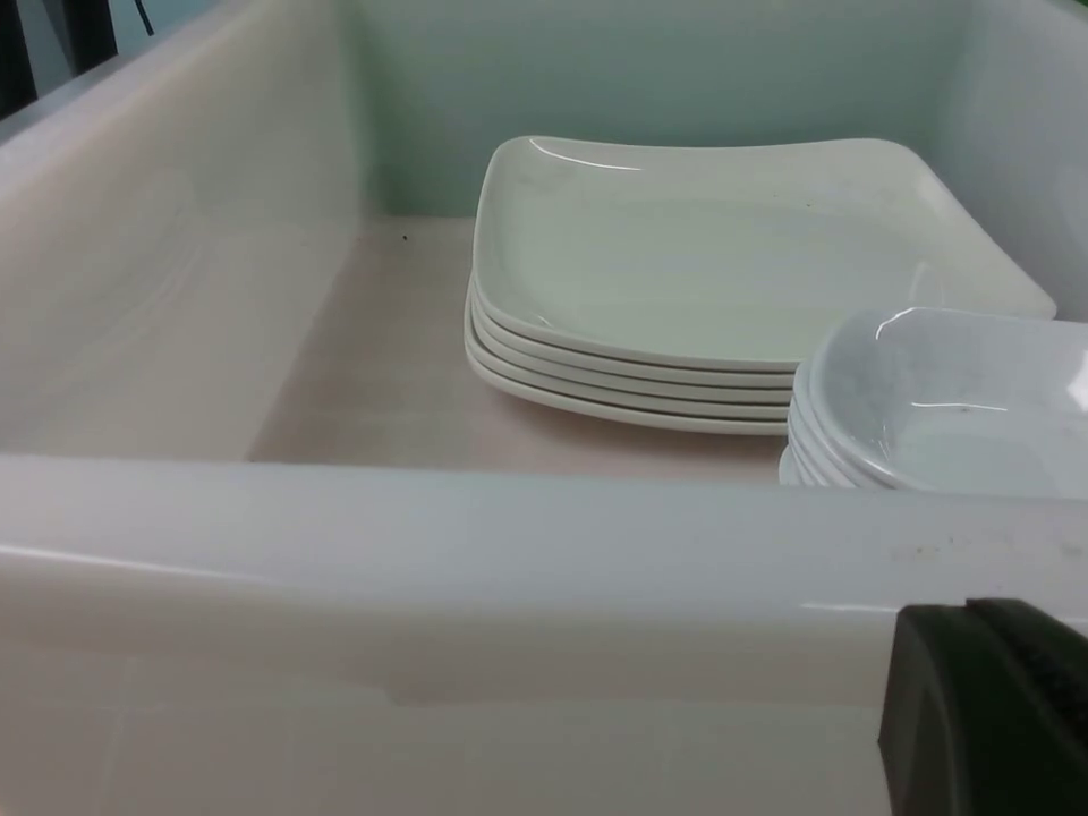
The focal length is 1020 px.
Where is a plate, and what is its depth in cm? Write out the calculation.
Position in the image: (670, 256)
Edges: (473, 253), (1009, 257)
Span in pixels = sqrt((1009 - 473)^2 + (257 - 253)^2) = 536 px
True span: about 23.6 cm
Depth = focal length * true span / span in pixels = 1020 * 23.6 / 536 = 44.9 cm
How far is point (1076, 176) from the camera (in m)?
0.436
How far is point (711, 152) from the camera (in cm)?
54.1
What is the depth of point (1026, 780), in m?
0.081
